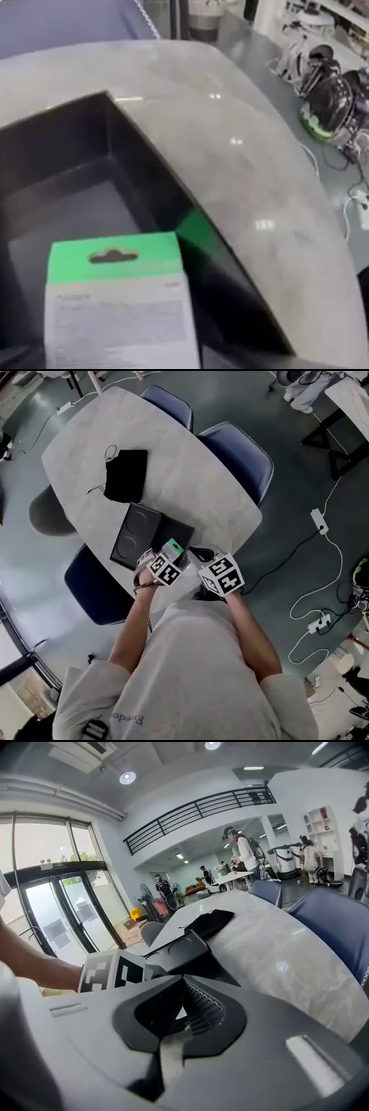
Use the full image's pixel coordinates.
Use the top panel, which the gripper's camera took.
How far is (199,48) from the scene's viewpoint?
33.4 centimetres

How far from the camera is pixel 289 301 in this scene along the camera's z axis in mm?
130

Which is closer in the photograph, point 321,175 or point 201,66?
point 201,66

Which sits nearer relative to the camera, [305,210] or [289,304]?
[289,304]

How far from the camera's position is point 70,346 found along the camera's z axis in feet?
0.232

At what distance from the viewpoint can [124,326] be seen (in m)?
0.078

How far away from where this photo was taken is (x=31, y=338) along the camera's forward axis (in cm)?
8.3

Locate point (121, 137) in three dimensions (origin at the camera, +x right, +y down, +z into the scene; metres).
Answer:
(-0.038, -0.031, 0.140)

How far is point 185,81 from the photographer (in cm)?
26.3

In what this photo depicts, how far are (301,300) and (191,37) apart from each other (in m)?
2.721

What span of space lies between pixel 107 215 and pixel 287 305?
129 millimetres

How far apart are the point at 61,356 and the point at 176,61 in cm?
33.0

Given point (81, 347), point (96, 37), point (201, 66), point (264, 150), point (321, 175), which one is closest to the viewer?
point (81, 347)

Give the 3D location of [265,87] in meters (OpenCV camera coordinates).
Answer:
(0.671, -0.795, 1.875)

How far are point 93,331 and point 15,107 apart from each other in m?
0.252

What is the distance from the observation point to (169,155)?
0.185 meters

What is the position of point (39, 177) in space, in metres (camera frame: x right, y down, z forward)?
(-0.102, -0.009, 0.140)

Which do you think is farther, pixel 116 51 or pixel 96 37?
pixel 96 37

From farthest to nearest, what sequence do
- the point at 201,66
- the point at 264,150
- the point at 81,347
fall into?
the point at 201,66 → the point at 264,150 → the point at 81,347

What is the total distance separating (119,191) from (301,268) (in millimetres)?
135

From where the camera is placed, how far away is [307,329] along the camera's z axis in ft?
0.397

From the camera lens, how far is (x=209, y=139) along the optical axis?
20.4 cm

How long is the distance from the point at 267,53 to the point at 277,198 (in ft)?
9.086
